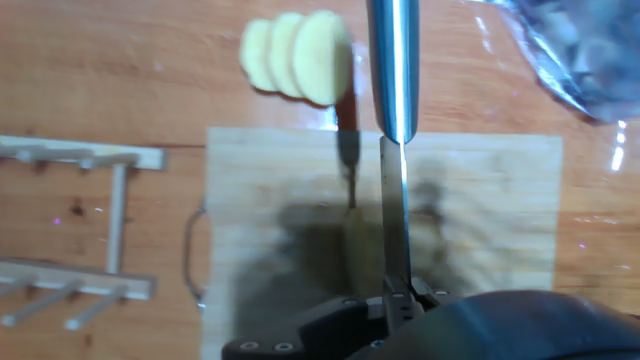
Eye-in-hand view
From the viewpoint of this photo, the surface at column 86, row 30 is 428 mm away.
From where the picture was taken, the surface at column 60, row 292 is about 391 mm away.
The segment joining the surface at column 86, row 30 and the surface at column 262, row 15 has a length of 166 mm.
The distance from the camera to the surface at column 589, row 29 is 398 mm.
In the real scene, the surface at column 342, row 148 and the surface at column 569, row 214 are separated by 235 mm, point to point.
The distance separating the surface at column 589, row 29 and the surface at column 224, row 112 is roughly 338 mm.
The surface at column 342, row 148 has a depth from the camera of 422 mm.
